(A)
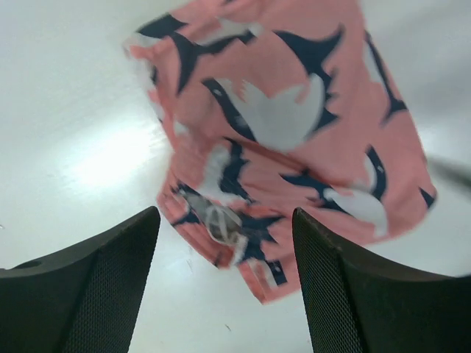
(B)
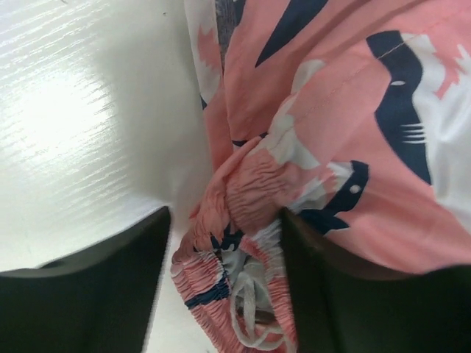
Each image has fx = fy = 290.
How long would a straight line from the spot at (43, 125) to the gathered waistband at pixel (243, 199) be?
4 in

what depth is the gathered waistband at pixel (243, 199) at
5 in

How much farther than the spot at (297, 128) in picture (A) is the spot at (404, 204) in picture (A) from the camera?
2 in

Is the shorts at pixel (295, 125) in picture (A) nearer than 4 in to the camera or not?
No

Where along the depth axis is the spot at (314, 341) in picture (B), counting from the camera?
3 in

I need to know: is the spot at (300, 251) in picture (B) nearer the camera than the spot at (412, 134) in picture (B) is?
Yes

